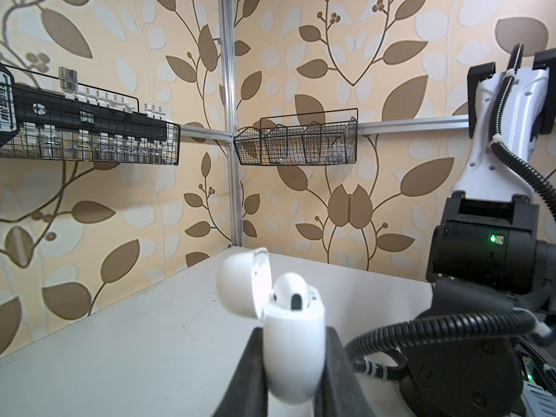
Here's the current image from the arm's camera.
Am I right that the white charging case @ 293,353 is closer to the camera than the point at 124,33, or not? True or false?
true
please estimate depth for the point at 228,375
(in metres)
0.379
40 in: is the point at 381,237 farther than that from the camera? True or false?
false
